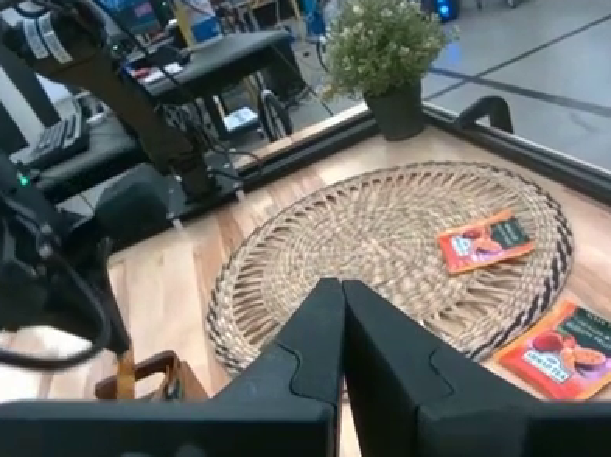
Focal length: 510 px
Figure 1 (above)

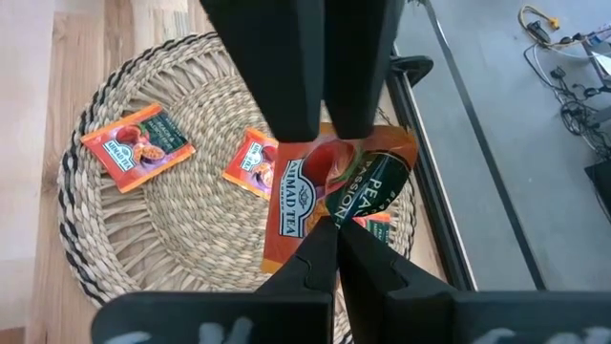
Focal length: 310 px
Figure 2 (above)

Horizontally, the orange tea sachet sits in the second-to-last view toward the right.
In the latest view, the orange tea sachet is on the left.
